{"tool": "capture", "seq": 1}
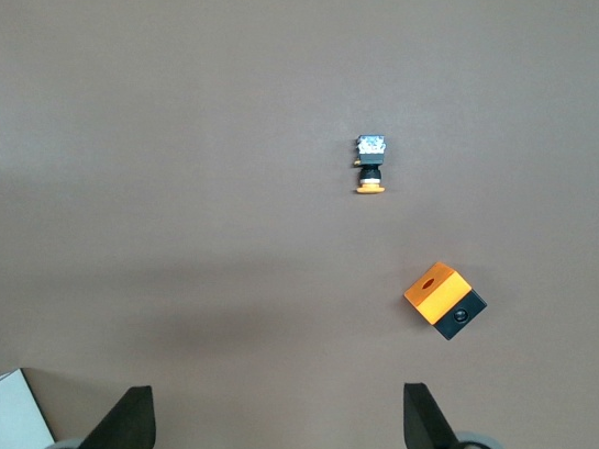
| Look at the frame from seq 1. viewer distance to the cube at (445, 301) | 54.6 centimetres. |
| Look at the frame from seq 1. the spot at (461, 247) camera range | 61.5 centimetres. |
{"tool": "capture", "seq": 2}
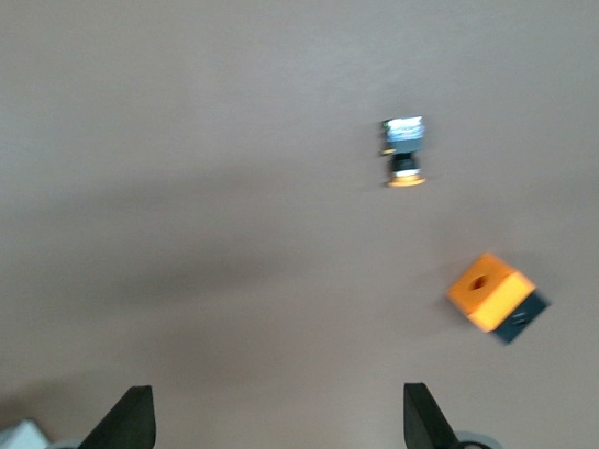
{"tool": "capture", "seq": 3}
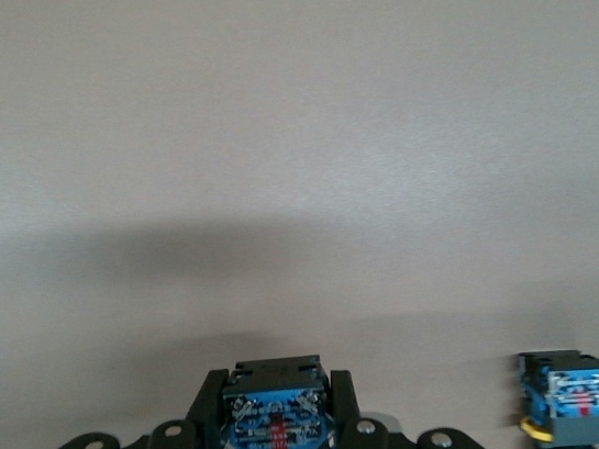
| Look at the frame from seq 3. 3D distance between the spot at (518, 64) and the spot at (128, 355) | 25.3 centimetres. |
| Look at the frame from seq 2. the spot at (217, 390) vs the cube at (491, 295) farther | The spot at (217, 390). |
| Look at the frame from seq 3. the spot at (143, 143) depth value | 21.9 centimetres. |
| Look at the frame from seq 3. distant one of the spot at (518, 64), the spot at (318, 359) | The spot at (518, 64). |
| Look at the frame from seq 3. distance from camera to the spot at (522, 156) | 22.0 centimetres. |
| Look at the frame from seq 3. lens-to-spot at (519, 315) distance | 22.2 centimetres. |
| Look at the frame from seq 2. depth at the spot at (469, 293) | 51.0 centimetres. |
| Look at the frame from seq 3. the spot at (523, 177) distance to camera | 22.0 centimetres. |
